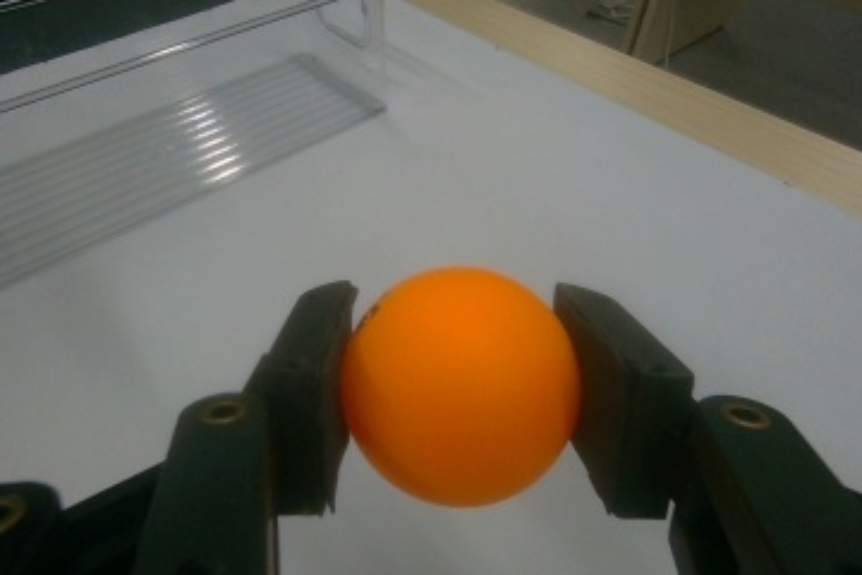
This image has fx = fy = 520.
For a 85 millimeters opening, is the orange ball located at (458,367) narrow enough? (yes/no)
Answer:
yes
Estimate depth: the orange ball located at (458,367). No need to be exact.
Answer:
7 centimeters
